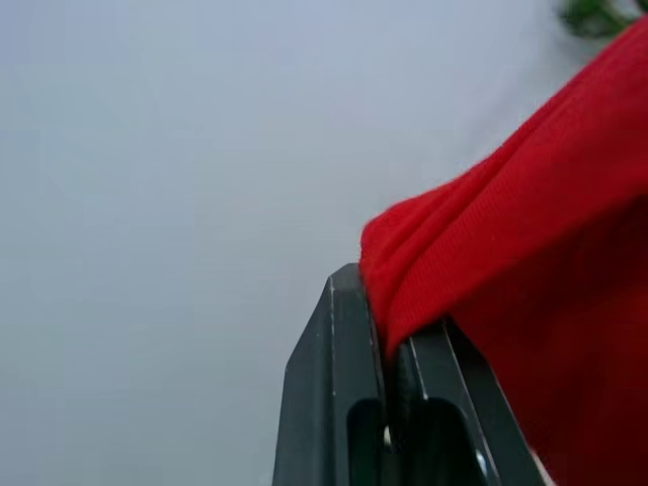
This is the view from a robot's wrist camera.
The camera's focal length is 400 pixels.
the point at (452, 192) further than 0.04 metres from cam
yes
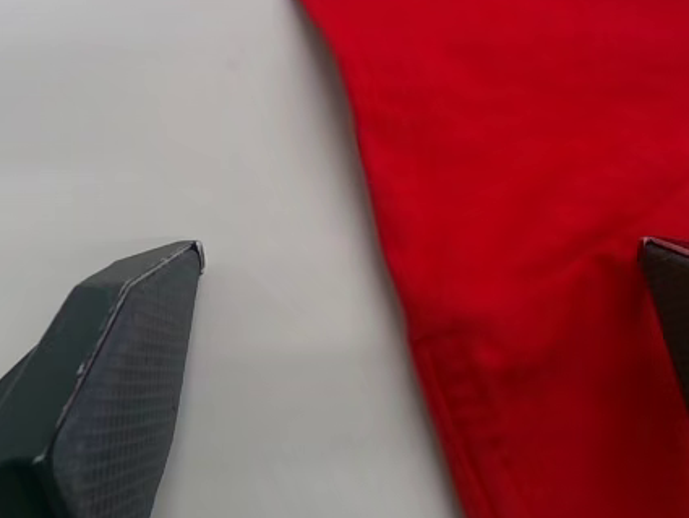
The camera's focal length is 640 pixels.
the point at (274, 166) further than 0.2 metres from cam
no
